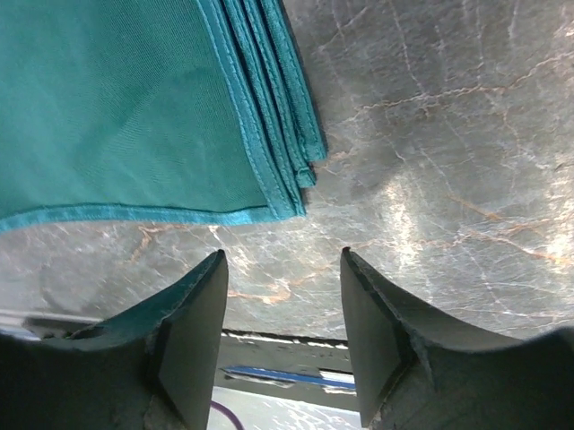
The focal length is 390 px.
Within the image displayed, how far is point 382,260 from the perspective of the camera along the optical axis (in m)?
0.173

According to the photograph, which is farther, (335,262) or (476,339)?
(335,262)

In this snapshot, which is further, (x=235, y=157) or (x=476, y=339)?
(x=235, y=157)

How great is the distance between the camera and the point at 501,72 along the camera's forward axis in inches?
3.98

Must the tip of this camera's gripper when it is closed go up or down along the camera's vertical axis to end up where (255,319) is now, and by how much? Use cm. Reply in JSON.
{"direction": "down", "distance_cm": 5.3}

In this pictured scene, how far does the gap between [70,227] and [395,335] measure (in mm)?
231

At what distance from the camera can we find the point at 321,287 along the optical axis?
0.676 ft

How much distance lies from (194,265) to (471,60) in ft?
0.589

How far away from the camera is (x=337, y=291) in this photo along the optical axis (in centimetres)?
20.4

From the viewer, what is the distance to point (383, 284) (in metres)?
0.108

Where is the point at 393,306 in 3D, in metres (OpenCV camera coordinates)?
(0.025, 0.021, 0.090)

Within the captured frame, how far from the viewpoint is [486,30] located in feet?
0.311

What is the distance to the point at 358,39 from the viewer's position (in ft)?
0.348

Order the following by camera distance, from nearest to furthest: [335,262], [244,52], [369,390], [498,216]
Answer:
[369,390], [244,52], [498,216], [335,262]

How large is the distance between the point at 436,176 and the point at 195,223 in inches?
4.66

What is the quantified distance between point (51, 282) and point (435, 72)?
0.342 metres

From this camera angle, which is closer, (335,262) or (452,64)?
(452,64)

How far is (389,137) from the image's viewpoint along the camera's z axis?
12.6 cm

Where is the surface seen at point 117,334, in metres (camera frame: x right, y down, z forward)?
(-0.031, 0.022, 0.071)

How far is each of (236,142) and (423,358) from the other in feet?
0.339

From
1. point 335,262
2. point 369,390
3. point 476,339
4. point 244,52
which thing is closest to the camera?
point 476,339

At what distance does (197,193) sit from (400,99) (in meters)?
0.094

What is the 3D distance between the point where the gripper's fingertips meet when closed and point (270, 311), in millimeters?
106

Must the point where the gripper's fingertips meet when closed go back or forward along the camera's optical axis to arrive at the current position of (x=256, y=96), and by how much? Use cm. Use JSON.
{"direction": "back", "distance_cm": 2.4}

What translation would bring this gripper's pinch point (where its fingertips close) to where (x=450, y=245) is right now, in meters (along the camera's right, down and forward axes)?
(0.066, -0.005, 0.004)

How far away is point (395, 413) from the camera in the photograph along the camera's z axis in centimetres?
7.4

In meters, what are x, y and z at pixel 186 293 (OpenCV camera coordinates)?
(-0.026, 0.020, 0.100)
